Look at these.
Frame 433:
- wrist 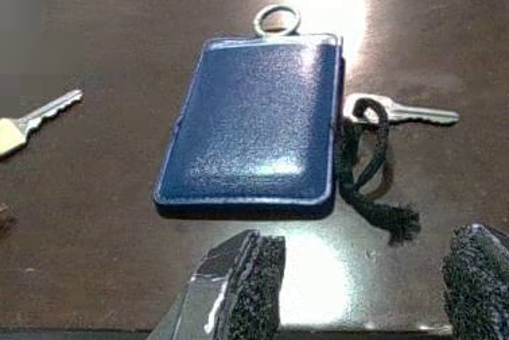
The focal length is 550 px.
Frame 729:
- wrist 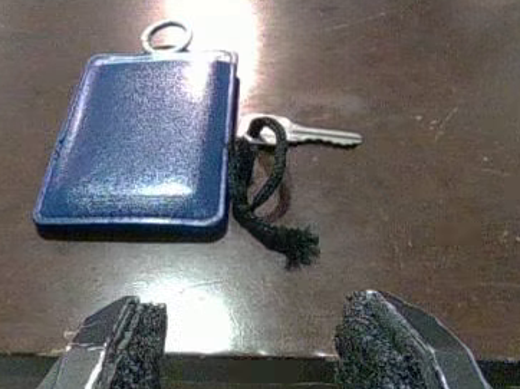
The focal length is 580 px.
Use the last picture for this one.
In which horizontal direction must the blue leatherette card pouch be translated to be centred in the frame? Right.
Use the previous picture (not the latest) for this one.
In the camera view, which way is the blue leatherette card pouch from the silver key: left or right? Left.
